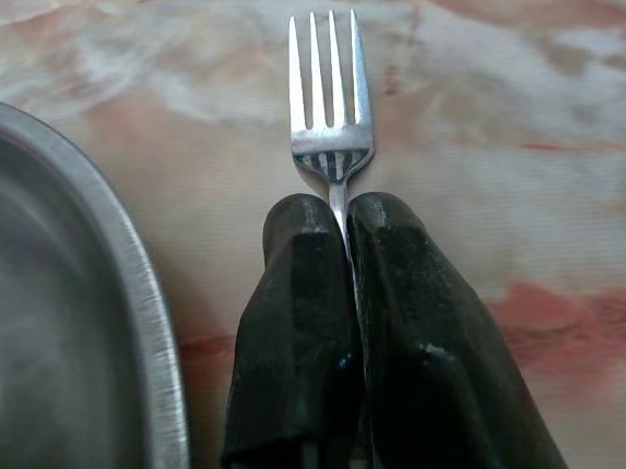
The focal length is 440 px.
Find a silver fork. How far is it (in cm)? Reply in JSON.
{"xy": [333, 151], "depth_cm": 12.5}
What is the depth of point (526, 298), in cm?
9.4
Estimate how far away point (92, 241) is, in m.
0.090
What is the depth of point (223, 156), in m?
0.125
